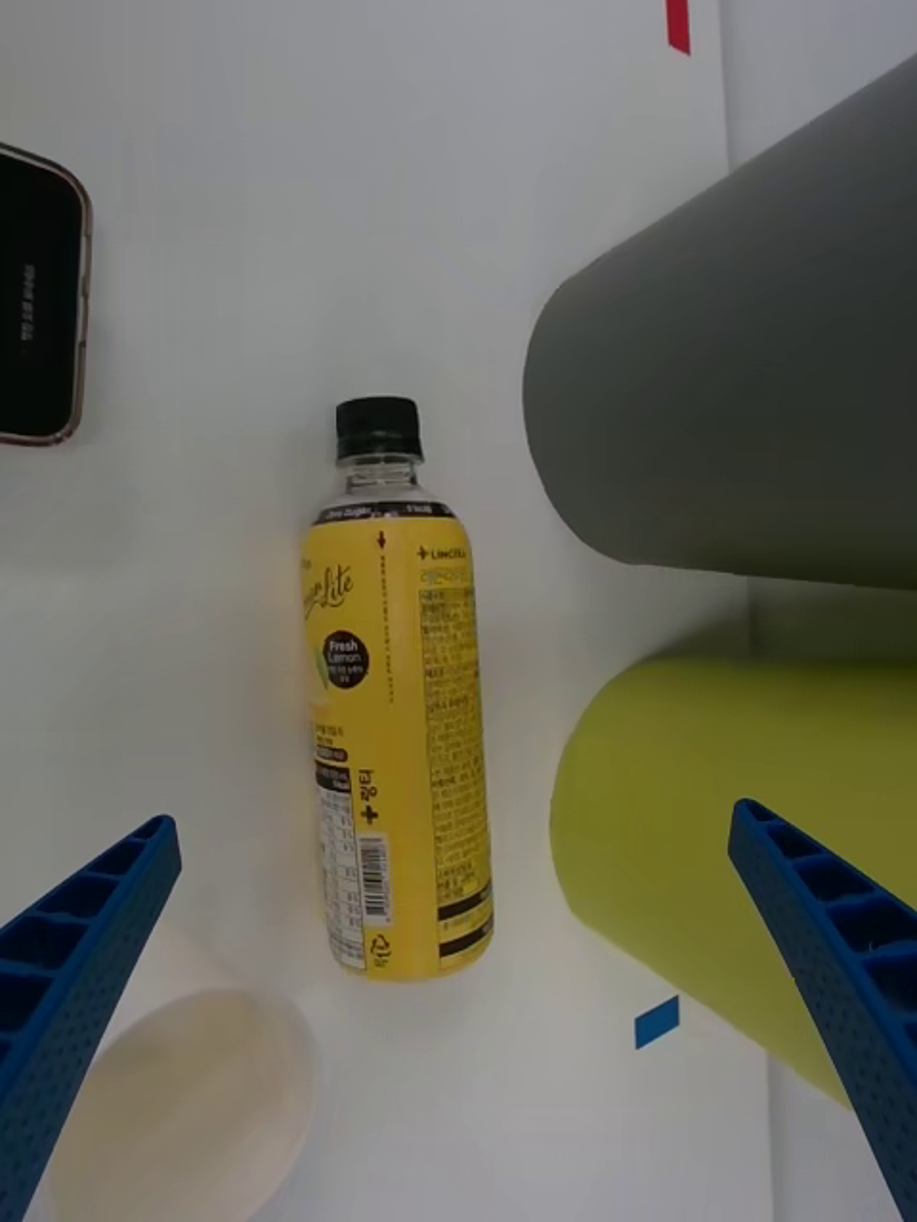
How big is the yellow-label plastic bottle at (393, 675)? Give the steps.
Physical span ≈ 20.1 cm
Opposite edges: (374, 397), (414, 978)
Span in the image = √((414 − 374)² + (978 − 397)²) = 582 px
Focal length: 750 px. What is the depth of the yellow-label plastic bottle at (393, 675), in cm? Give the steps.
Depth = focal length × physical span / span in the image = 750 × 20.1 / 582 = 25.9 cm
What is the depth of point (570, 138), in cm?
36.7
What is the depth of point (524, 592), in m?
0.357
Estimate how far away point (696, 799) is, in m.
0.297
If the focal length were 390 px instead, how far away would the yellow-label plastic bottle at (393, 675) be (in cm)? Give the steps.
Depth = focal length × physical span / span in the image = 390 × 20.1 / 582 = 13.5 cm
